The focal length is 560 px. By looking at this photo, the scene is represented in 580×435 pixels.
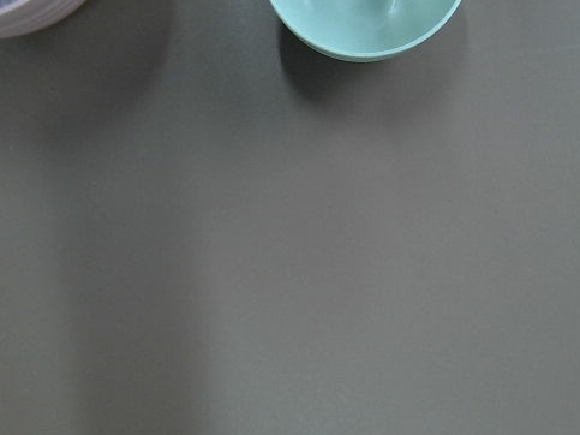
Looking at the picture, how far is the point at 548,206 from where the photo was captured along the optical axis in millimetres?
395

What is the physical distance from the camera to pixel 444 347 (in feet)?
1.29

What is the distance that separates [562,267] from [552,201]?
0.158 feet

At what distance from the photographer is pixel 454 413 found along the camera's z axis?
0.39 meters

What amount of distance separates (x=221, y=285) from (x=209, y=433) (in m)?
0.11

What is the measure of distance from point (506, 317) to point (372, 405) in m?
0.12

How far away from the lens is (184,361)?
39.9 centimetres

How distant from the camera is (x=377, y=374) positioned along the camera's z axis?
1.291 ft

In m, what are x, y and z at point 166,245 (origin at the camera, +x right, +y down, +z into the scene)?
(-0.089, 0.021, 0.404)

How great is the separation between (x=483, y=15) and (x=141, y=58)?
25.1 cm

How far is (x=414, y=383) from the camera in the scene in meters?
0.39

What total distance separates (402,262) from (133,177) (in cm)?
20.4

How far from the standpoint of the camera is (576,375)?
38.8 centimetres

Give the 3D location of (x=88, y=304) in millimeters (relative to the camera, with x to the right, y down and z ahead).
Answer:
(-145, 63, 404)

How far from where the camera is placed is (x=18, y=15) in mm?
331

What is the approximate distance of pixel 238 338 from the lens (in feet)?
1.31

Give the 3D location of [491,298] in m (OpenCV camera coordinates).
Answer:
(0.145, 0.058, 0.393)

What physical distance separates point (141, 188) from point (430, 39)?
0.24m
